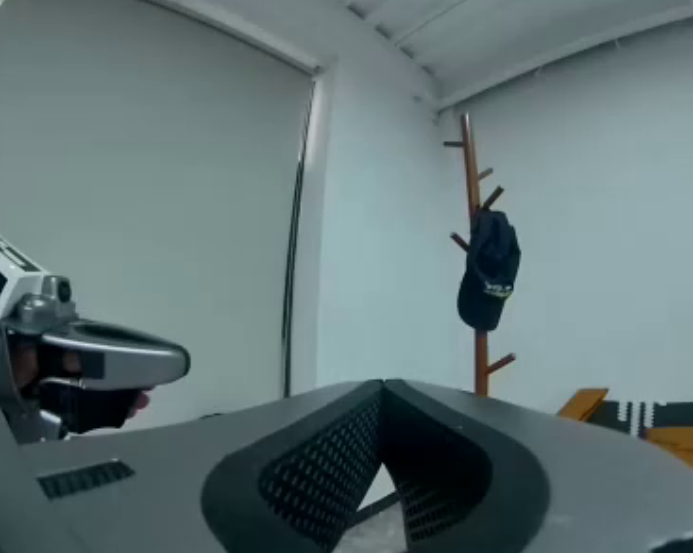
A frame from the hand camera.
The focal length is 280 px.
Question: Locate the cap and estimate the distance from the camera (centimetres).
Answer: column 490, row 274, 58.2 cm

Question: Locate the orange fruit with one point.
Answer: No orange fruit in view.

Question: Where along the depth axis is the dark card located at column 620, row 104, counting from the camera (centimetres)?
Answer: No dark card in view.

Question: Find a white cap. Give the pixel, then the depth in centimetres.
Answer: No white cap visible.

